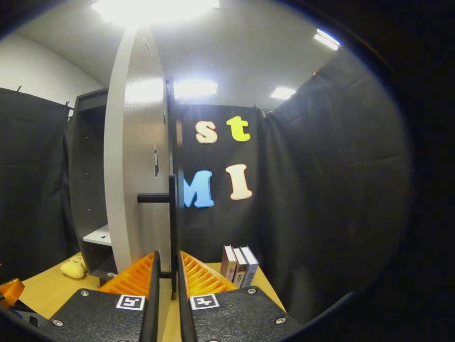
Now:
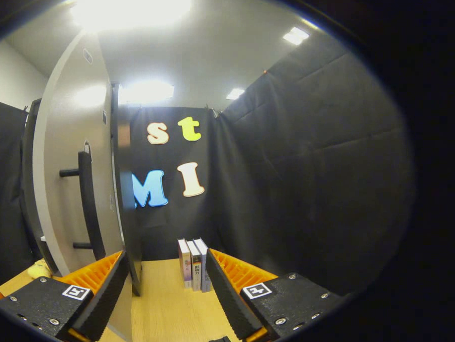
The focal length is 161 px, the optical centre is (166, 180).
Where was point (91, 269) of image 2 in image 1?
on the gripper
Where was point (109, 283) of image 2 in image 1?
on the gripper
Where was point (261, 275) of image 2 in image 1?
on the gripper
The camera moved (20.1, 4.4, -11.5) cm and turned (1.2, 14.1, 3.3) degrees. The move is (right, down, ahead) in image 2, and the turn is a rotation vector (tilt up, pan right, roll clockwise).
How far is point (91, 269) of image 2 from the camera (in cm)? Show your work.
Same point in image 1: it moves with the camera, so can't triangulate
Depth: about 9.7 cm
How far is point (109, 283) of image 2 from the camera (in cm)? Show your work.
Same point in image 1: it moves with the camera, so can't triangulate
Depth: about 8.8 cm
